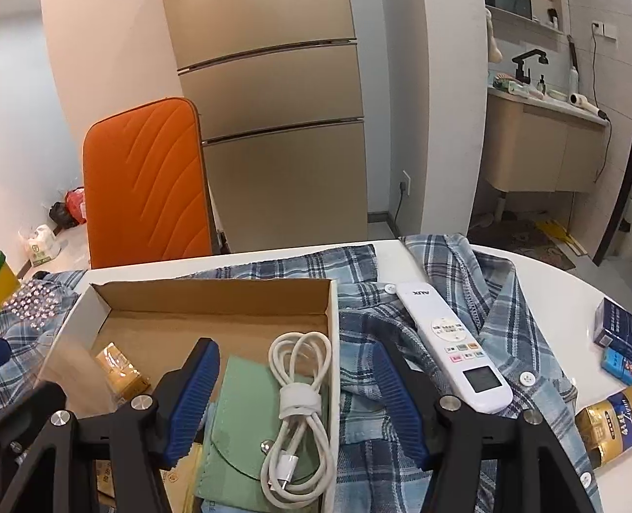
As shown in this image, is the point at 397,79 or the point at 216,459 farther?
the point at 397,79

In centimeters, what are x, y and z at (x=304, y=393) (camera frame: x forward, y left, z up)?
(15.7, 0.6, -7.7)

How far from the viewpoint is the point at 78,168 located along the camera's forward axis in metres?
2.394

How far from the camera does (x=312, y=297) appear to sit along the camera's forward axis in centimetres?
23.5

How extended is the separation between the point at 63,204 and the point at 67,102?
61.25 inches

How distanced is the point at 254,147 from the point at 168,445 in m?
0.915

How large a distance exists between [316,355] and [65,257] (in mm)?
2564

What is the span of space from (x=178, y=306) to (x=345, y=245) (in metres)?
0.187

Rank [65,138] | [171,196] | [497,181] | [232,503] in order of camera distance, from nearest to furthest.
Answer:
[232,503] → [171,196] → [497,181] → [65,138]

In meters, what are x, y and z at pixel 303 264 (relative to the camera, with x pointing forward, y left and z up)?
(0.315, 0.013, -0.008)

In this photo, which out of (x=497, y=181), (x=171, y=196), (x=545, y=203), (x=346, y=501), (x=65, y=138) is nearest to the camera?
(x=346, y=501)

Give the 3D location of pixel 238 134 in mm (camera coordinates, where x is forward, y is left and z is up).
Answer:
(844, 230, 375)

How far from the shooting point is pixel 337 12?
0.632 metres

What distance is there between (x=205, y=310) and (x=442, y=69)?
3.318 ft

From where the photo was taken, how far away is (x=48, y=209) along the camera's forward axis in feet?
6.888

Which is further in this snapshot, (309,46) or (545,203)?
(545,203)

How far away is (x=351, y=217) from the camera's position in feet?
3.472

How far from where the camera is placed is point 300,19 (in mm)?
639

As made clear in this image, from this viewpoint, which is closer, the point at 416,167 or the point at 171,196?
the point at 171,196

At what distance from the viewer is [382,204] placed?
1.636 metres

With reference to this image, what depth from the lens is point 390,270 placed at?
11.73 inches

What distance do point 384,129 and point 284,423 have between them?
1470mm

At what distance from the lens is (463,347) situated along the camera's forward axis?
188mm
